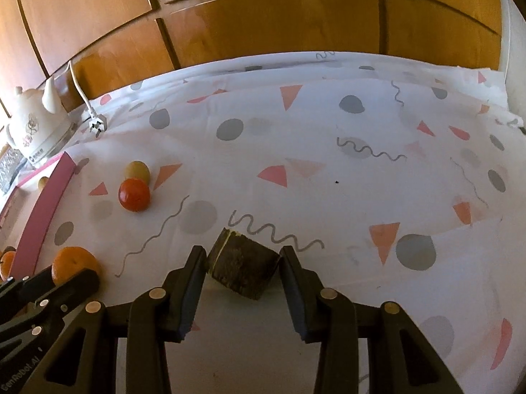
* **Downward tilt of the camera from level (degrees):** 51
